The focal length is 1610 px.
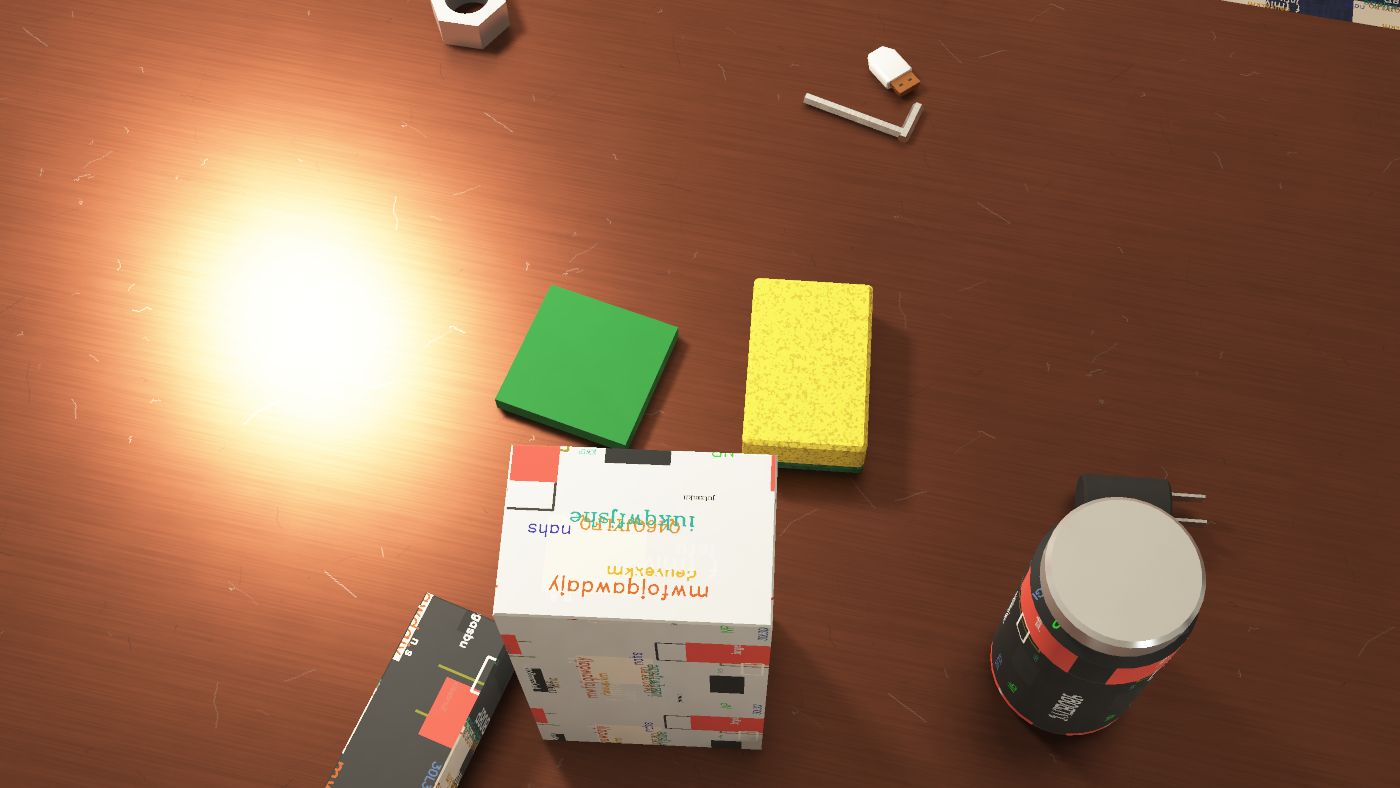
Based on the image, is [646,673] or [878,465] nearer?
[646,673]

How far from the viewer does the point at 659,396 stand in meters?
0.80

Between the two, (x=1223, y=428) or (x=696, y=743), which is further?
(x=1223, y=428)

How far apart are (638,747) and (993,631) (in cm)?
17.2

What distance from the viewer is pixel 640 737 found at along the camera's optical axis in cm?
71.4

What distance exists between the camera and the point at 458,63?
89.4cm

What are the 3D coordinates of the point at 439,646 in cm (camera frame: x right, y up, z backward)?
(-11.5, -11.1, -70.8)

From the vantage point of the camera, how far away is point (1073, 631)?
61.9cm

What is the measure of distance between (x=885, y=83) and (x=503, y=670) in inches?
15.05

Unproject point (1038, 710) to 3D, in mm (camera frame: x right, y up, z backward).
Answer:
(147, -138, -702)

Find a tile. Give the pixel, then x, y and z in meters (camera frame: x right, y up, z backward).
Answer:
(587, 368), at (-0.056, 0.013, -0.799)

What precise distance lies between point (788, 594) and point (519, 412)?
16.1 centimetres

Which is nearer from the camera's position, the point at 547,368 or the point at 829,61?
the point at 547,368

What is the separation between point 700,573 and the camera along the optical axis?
572 mm

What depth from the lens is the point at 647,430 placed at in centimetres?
79.4

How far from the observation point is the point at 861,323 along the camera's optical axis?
2.581 ft

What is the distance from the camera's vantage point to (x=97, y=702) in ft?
2.42

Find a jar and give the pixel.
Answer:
[1097,615]

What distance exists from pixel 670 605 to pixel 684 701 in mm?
103
